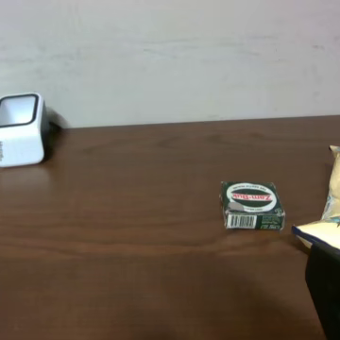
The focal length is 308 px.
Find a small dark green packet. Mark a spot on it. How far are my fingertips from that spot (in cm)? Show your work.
Where the fingertips would meet: pixel (140, 281), depth ≈ 9.5 cm
Small dark green packet: pixel (254, 207), depth ≈ 34.0 cm
Ahead = object depth − fingertip depth = 34.0 − 9.5 = 24.5 cm
Right of the fingertips ≈ 12.7 cm
Down from the fingertips ≈ 0.8 cm
Straight-line distance = √(ahead² + right² + down²) = √(24.5² + 12.7² + 0.8²) = 27.6 cm
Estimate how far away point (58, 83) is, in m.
0.567
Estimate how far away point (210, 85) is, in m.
0.557
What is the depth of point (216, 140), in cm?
53.5
